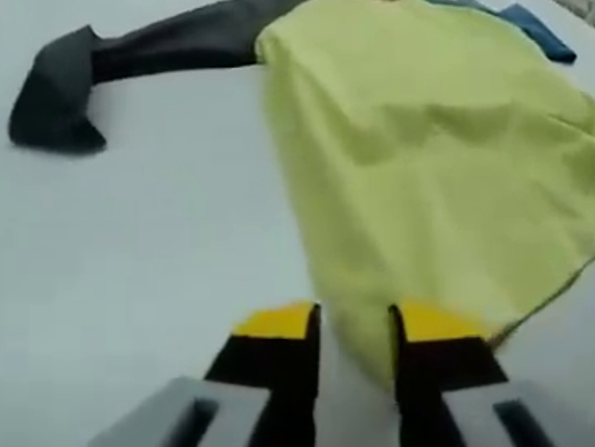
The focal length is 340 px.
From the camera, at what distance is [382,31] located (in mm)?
281

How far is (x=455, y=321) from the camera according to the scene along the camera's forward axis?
0.321 feet

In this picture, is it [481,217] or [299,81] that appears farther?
[299,81]

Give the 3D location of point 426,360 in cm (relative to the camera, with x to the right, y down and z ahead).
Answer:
(3.2, 3.8, 8.1)

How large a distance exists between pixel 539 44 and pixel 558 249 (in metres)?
0.315

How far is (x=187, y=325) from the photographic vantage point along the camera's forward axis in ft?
0.452

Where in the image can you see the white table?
(16,252)

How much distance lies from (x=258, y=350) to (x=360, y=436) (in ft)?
0.201

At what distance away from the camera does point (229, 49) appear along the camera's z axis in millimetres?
245

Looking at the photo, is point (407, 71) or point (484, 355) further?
point (407, 71)

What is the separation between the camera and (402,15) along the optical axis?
1.012 feet

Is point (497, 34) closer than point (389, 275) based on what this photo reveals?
No

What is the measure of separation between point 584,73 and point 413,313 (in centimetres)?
43.9

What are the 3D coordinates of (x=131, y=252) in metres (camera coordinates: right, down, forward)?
(-0.082, 0.017, 0.155)

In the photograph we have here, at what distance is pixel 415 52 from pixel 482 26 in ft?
0.468

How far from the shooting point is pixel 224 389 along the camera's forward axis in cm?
7.5

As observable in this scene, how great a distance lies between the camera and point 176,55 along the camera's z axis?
241 mm

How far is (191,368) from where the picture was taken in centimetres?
12.8
